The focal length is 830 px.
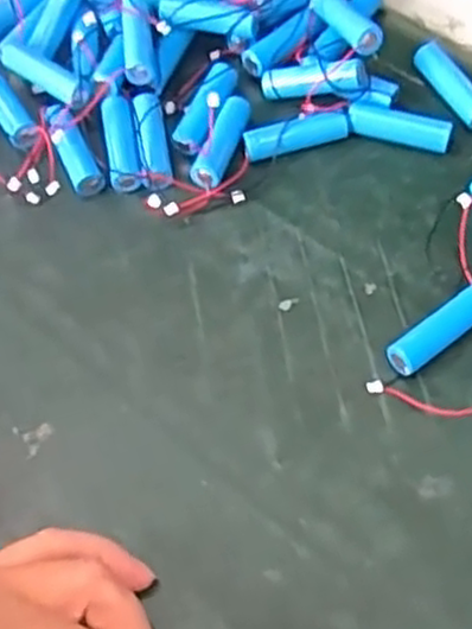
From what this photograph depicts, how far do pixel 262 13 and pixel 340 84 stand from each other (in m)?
0.058

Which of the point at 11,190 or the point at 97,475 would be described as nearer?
the point at 97,475

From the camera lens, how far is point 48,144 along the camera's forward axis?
392mm

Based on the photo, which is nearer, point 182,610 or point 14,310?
point 182,610

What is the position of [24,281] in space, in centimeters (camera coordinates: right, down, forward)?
(-9.4, -1.4, 37.3)

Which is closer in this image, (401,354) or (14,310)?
(401,354)

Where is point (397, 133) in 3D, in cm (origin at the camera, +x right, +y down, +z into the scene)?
(7.7, -8.6, 39.4)

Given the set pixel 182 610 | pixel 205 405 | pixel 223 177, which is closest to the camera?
pixel 182 610

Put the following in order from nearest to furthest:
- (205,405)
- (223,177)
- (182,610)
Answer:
(182,610) < (205,405) < (223,177)

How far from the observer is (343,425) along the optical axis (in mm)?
331

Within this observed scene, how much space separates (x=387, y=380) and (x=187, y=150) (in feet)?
0.481

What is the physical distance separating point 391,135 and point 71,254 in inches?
6.29

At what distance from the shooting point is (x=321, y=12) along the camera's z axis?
1.370ft

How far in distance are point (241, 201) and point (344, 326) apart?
8.0 cm

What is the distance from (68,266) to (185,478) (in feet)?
0.372

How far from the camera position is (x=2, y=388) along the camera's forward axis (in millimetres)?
347

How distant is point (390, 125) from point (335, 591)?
0.707 feet

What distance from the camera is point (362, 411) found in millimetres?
333

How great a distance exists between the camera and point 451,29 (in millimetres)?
422

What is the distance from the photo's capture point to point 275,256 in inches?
14.58

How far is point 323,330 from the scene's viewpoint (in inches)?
13.80

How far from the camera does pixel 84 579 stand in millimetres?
268

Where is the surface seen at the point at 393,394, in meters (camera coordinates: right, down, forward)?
(0.064, 0.032, 0.334)
